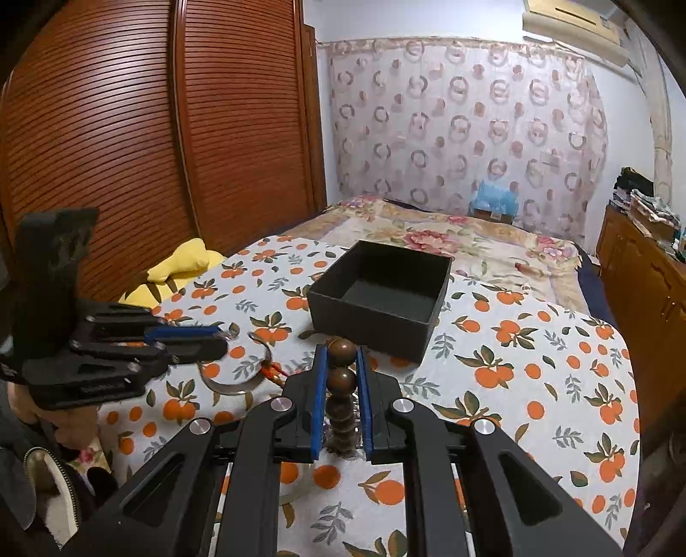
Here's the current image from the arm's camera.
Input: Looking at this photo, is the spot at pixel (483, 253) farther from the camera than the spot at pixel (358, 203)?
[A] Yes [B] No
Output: [B] No
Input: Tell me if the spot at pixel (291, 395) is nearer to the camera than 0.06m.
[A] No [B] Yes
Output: [A] No
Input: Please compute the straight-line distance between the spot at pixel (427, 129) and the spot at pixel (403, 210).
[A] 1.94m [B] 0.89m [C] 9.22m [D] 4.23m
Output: [B] 0.89m
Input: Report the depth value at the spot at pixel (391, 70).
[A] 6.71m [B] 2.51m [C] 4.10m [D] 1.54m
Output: [D] 1.54m
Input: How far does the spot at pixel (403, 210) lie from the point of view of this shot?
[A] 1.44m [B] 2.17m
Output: [A] 1.44m
